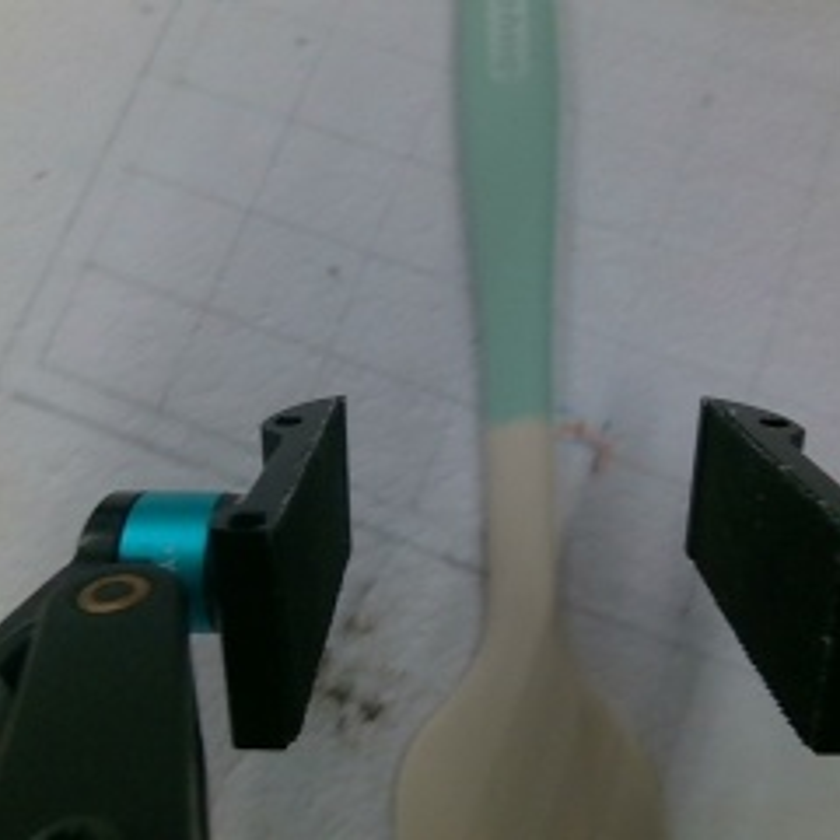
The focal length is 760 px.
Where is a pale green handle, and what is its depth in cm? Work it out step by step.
Pixel: (505, 218)
Opposite edges: (467, 213), (554, 213)
Apparent size = 554 - 467 = 87 px
Real size ~ 1.6 cm
Depth = focal length * real size / apparent size = 760 * 1.6 / 87 = 14.0 cm
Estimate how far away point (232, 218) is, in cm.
13.9
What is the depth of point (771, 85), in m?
0.142
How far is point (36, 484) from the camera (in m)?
0.130
